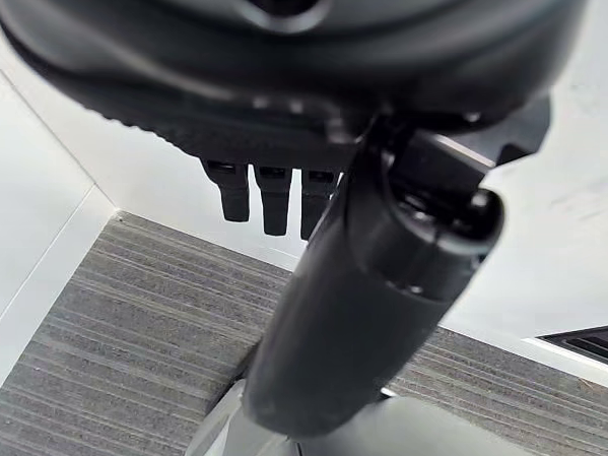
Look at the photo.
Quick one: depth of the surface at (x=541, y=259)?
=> 13.4 inches
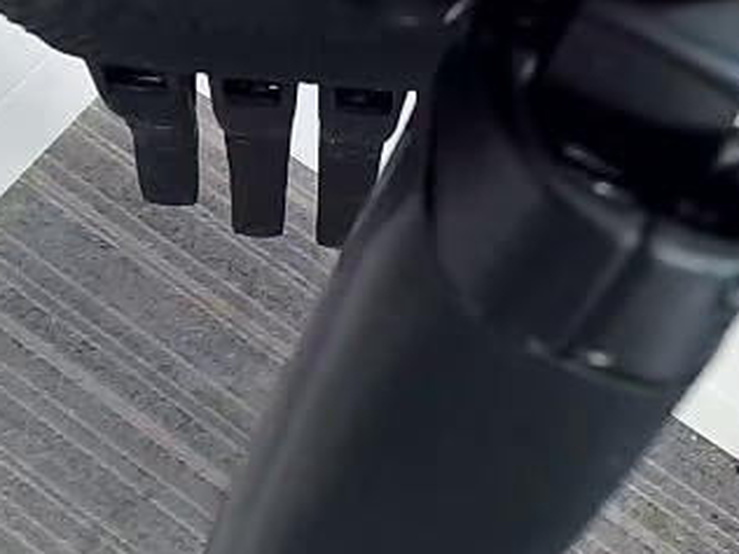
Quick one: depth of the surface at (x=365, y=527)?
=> 2.9 inches
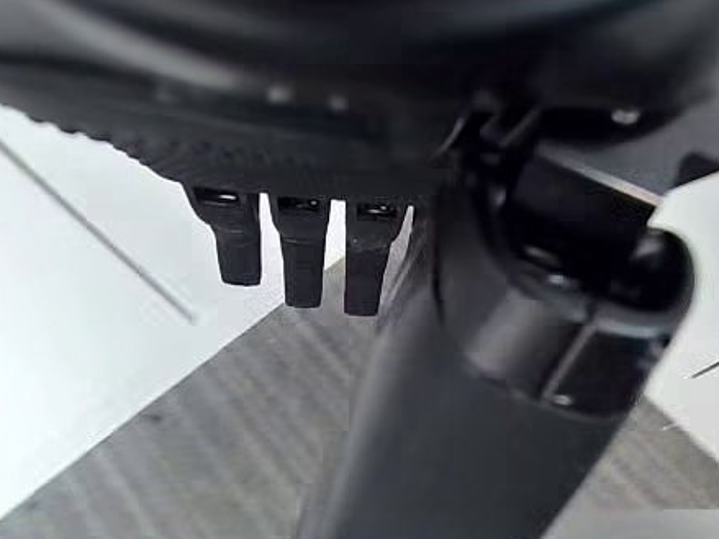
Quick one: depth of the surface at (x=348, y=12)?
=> 1.9 inches
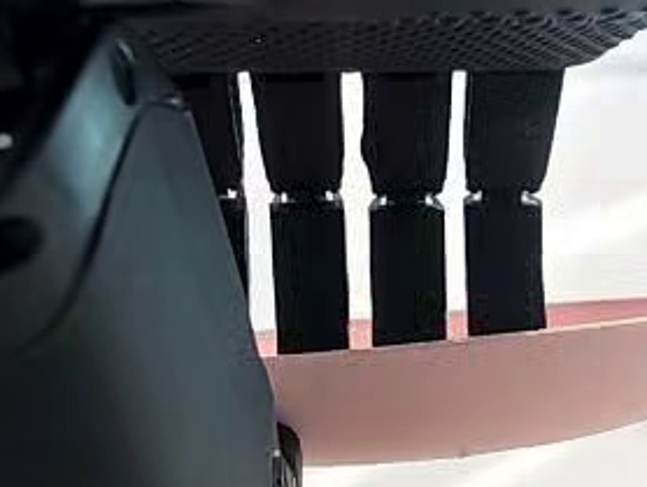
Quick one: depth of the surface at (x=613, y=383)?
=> 5.2 inches
